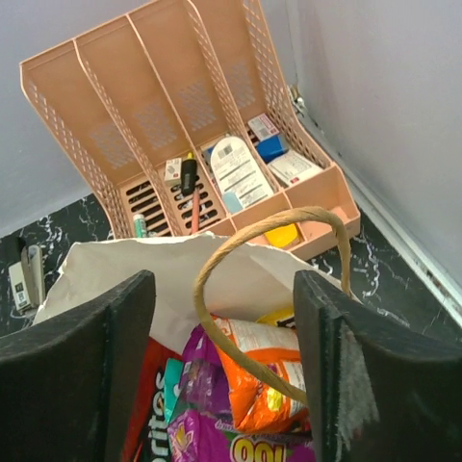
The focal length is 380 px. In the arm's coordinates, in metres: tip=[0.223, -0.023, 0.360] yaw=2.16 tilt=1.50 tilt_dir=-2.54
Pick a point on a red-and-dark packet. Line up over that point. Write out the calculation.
Red-and-dark packet: pixel (153, 415)
Spot straight below the gripper: (290, 386)
Gap right in the picture ~ -0.135 m
Gap up in the picture ~ -0.005 m
Picture right, in the arm's axes = (cos(yaw), sin(yaw)) = (cos(2.16), sin(2.16)) = (-0.556, 0.831)
Picture up, in the arm's axes = (-sin(yaw), cos(yaw)) = (-0.831, -0.556)
Move = gap right * picture right + gap up * picture up = -0.135 * (-0.556, 0.831) + (-0.005) * (-0.831, -0.556) = (0.079, -0.109) m
New position = tip + move = (0.223, -0.023) + (0.079, -0.109) = (0.302, -0.132) m
Length of the move = sqrt(0.079**2 + (-0.109)**2) = 0.135 m
Lined up before the move (within 0.02 m)? 0.135 >= 0.02, so no
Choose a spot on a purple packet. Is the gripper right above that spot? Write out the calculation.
Purple packet: pixel (217, 423)
Spot straight below the gripper: (290, 386)
Gap right in the picture ~ -0.066 m
Gap up in the picture ~ -0.018 m
Picture right, in the arm's axes = (cos(yaw), sin(yaw)) = (cos(2.16), sin(2.16)) = (-0.556, 0.831)
Picture up, in the arm's axes = (-sin(yaw), cos(yaw)) = (-0.831, -0.556)
Move = gap right * picture right + gap up * picture up = -0.066 * (-0.556, 0.831) + (-0.018) * (-0.831, -0.556) = (0.052, -0.045) m
New position = tip + move = (0.223, -0.023) + (0.052, -0.045) = (0.275, -0.068) m
Length of the move = sqrt(0.052**2 + (-0.045)**2) = 0.069 m
Lined up (within 0.02 m)? 0.069 >= 0.02, so no
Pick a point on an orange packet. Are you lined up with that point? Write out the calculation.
Orange packet: pixel (268, 408)
Spot straight below the gripper: (290, 386)
Gap right in the picture ~ -0.017 m
Gap up in the picture ~ -0.015 m
Picture right, in the arm's axes = (cos(yaw), sin(yaw)) = (cos(2.16), sin(2.16)) = (-0.556, 0.831)
Picture up, in the arm's axes = (-sin(yaw), cos(yaw)) = (-0.831, -0.556)
Move = gap right * picture right + gap up * picture up = -0.017 * (-0.556, 0.831) + (-0.015) * (-0.831, -0.556) = (0.022, -0.006) m
New position = tip + move = (0.223, -0.023) + (0.022, -0.006) = (0.245, -0.029) m
Length of the move = sqrt(0.022**2 + (-0.006)**2) = 0.023 m
Lined up (within 0.02 m)? 0.023 >= 0.02, so no
